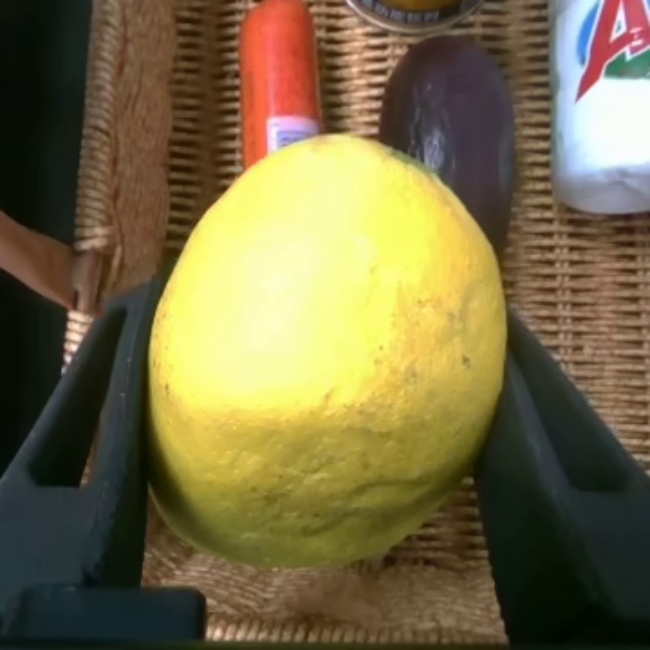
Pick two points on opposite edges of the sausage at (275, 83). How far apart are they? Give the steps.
Physical span ≈ 2.6 cm
Endpoints: (242, 84), (316, 82)
Span in the image = √((316 − 242)² + (84 − 82)²) = 74 px
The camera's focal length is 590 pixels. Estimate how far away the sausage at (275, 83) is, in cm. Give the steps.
Depth = focal length × physical span ÷ span in the image = 590 × 2.6 ÷ 74 = 20.7 cm
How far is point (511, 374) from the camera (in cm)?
10.2
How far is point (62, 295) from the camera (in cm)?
15.4
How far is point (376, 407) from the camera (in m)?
0.09
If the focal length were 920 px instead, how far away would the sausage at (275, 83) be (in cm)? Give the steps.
Depth = focal length × physical span ÷ span in the image = 920 × 2.6 ÷ 74 = 32.3 cm
